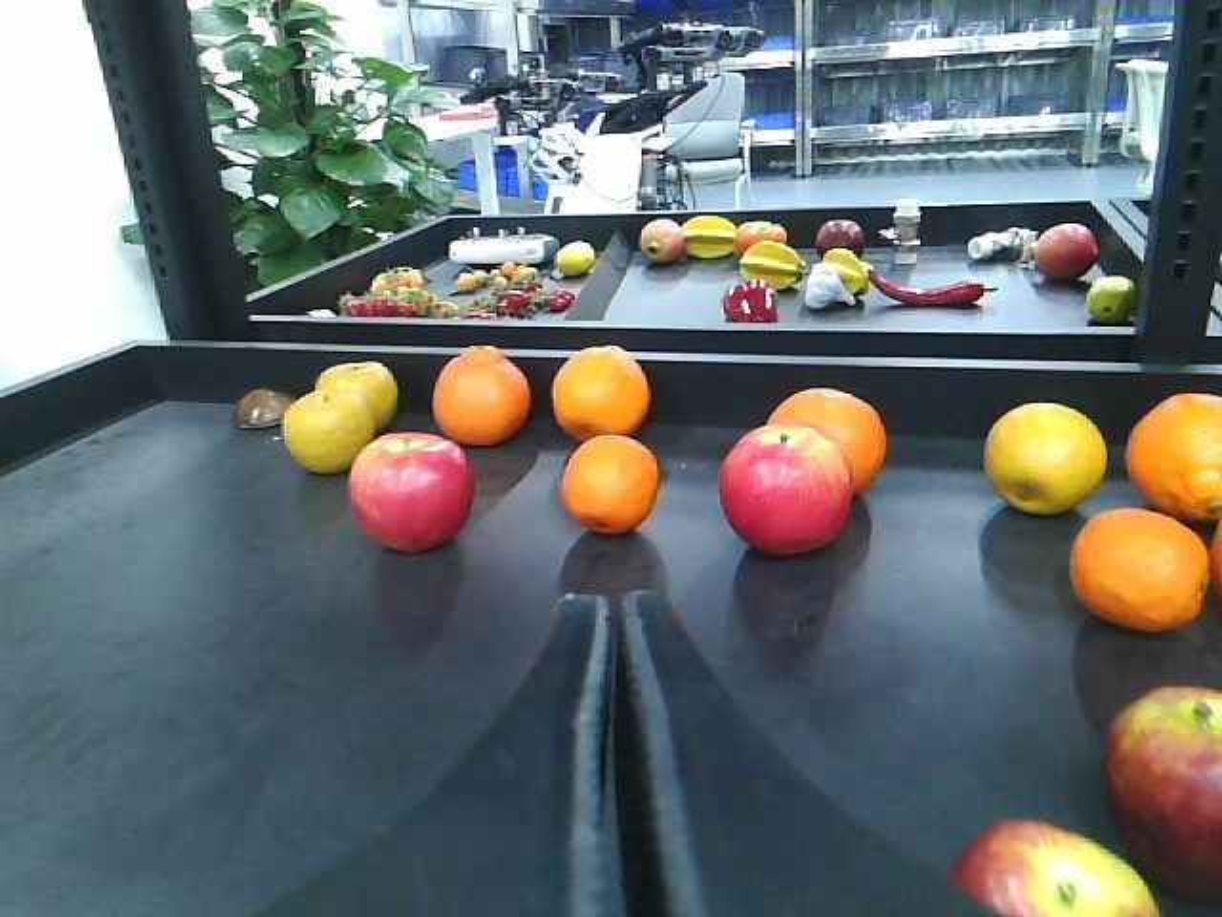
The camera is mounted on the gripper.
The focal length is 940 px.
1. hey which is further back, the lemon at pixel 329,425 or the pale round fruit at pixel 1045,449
lemon
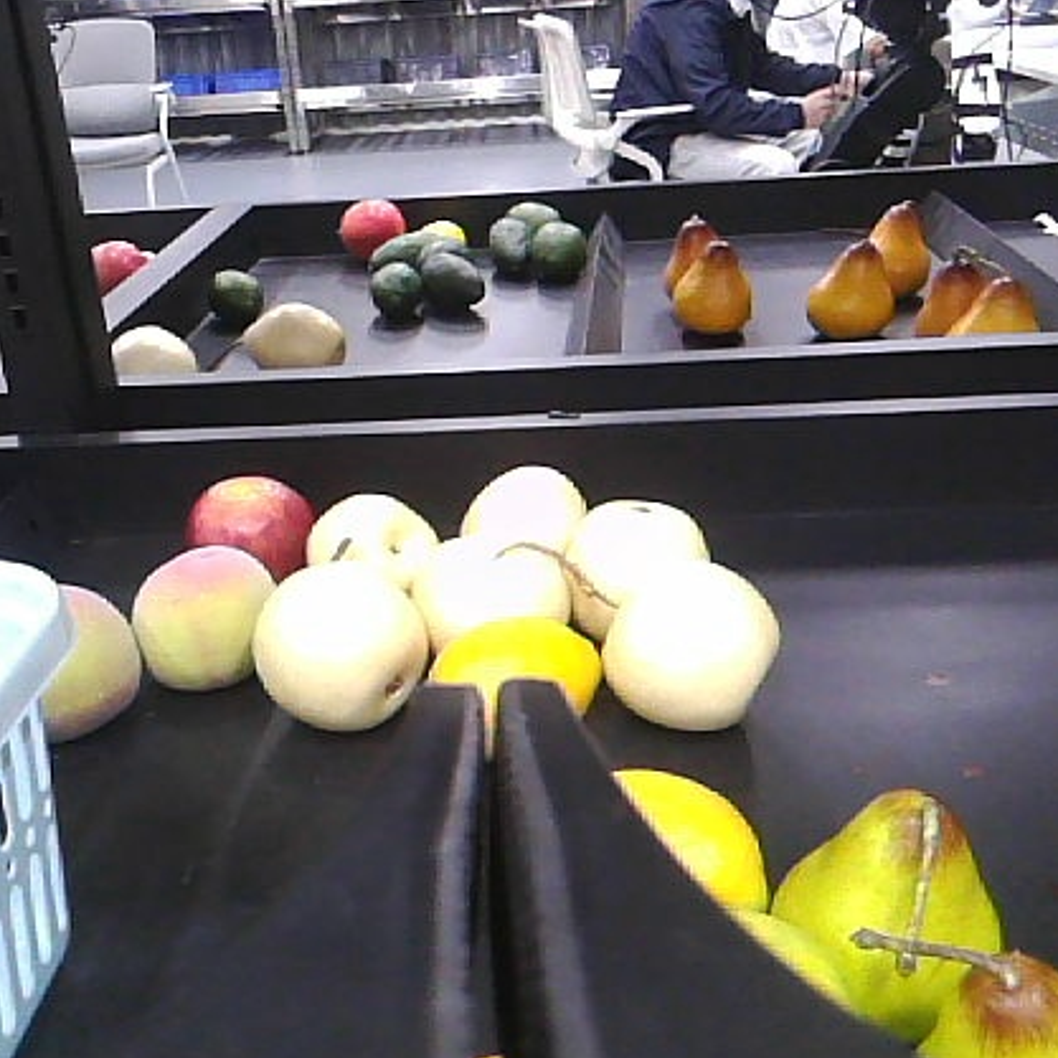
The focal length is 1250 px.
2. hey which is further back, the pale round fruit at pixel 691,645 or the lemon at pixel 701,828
pale round fruit
